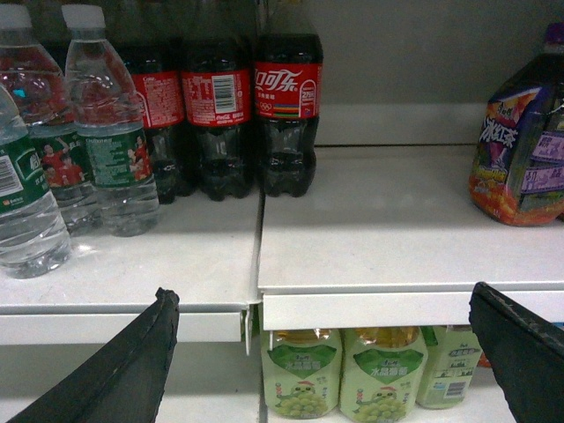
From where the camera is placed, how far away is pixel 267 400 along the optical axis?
1.407ft

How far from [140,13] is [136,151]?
0.532 feet

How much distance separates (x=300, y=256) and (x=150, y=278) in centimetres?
14.6

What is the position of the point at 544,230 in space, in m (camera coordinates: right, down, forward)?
(0.281, 0.012, 0.383)

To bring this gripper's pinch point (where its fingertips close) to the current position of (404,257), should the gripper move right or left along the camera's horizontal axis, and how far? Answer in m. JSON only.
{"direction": "right", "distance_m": 0.104}

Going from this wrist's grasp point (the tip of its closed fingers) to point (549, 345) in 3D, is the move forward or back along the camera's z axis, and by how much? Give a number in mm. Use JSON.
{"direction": "back", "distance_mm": 29}

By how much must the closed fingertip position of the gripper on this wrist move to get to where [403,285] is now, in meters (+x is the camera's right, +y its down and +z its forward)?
(0.092, 0.035, 0.208)

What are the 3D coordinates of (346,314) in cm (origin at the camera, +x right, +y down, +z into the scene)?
(5.1, 8.4, 31.0)

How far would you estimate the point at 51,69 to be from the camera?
326mm

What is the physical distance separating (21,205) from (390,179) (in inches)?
17.07

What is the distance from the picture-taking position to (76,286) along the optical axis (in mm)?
322

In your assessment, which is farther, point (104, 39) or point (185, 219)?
point (185, 219)

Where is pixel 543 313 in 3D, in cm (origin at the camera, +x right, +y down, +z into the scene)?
(22.8, 8.4, 31.3)

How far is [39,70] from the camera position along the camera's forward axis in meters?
0.32

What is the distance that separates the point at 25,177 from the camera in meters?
0.30

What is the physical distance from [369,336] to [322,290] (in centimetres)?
10.0

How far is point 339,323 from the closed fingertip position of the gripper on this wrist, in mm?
227

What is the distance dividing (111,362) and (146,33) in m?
0.40

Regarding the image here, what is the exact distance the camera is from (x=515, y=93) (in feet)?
1.17

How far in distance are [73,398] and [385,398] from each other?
41.5cm

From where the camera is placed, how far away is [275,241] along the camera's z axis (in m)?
0.37

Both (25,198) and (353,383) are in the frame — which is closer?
(25,198)

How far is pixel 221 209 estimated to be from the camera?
44.8cm

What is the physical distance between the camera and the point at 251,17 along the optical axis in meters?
0.45
